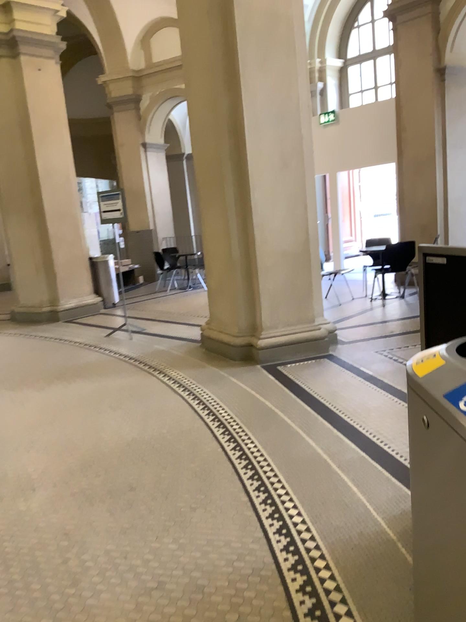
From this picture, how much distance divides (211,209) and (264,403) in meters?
2.05

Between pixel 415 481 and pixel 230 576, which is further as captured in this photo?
pixel 230 576

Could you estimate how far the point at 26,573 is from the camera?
216cm

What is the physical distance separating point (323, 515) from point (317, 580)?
0.44 meters

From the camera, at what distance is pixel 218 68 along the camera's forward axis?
4590 millimetres

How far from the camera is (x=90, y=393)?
4395mm

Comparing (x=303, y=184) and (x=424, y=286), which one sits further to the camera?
(x=303, y=184)

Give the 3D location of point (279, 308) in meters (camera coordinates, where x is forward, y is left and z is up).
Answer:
(4.84, -0.42, 0.01)

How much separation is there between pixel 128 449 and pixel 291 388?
4.68 ft

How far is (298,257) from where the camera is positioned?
15.7 ft

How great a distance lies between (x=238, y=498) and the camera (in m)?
2.58

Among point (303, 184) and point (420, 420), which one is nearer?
point (420, 420)

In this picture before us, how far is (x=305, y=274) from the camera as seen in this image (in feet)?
15.9

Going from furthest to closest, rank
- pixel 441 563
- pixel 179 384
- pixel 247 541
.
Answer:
1. pixel 179 384
2. pixel 247 541
3. pixel 441 563

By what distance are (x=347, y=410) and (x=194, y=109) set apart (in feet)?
10.2

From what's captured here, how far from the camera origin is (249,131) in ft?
15.1

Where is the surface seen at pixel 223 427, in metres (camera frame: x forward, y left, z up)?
(3.45, 0.07, -0.79)

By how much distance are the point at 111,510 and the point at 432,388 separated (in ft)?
6.49

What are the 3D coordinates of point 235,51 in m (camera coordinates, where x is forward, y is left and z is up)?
(4.39, -0.01, 2.19)

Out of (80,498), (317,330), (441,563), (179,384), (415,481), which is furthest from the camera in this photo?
(317,330)

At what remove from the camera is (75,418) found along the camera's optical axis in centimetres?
388

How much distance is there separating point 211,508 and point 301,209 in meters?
2.98

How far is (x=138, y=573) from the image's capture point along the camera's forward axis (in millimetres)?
2090
